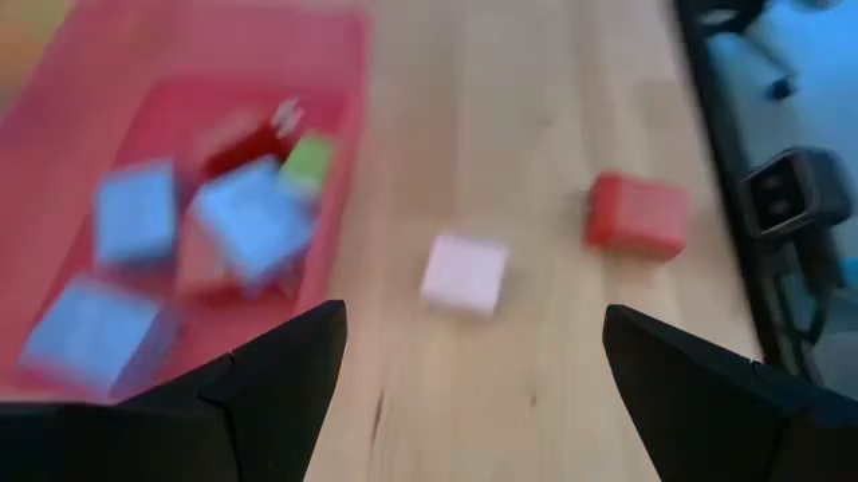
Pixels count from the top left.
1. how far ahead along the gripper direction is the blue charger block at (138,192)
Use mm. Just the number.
162
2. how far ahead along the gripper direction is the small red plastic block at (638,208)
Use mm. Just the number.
169
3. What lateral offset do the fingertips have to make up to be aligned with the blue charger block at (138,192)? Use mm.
left 191
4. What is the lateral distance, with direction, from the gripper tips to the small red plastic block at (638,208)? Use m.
right 0.119
